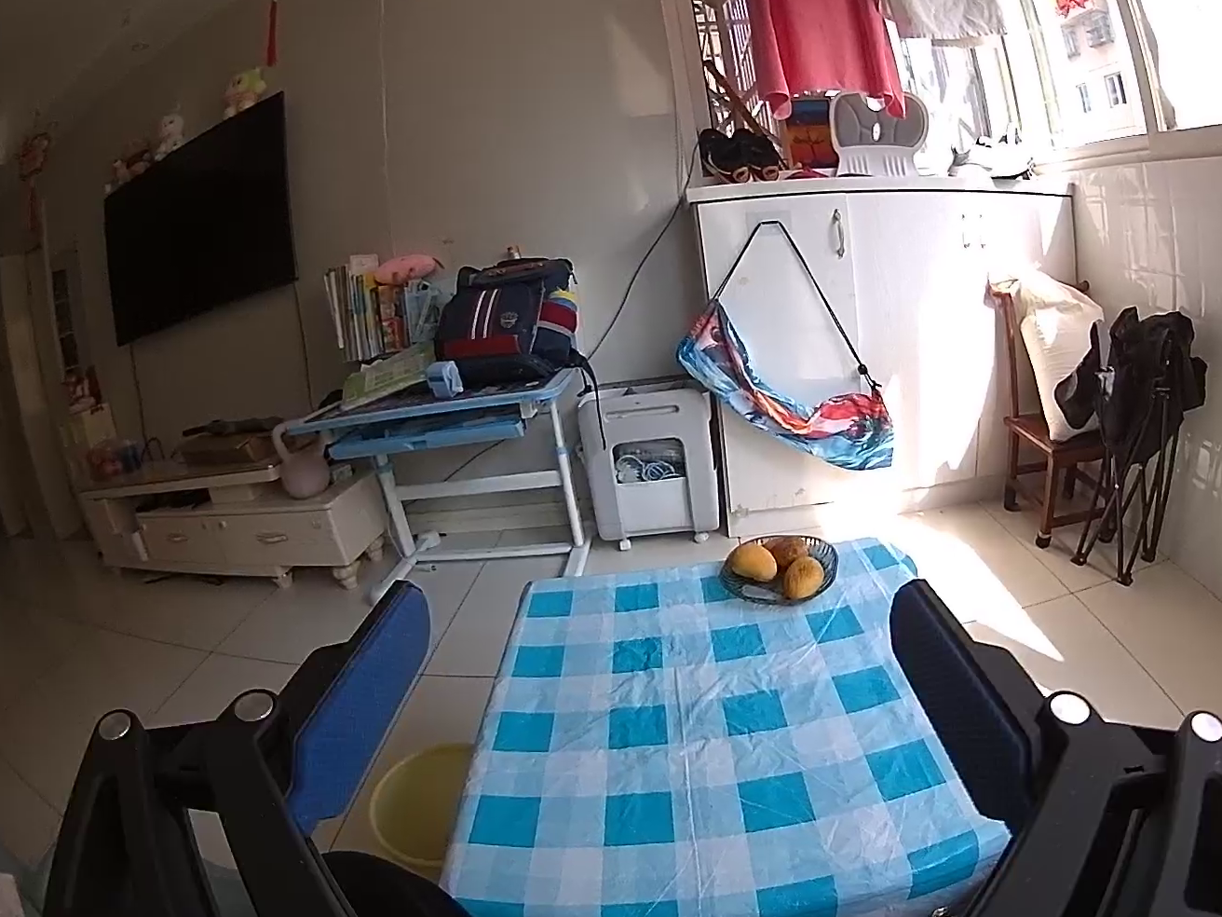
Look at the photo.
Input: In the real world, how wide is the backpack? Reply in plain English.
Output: The width of the backpack is 1.2ft.
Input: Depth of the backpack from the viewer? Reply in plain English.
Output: Judging by eye, the backpack is 4.3ft from the camera.
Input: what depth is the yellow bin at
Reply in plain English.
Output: The range from the camera to the yellow bin is 2.0ft.
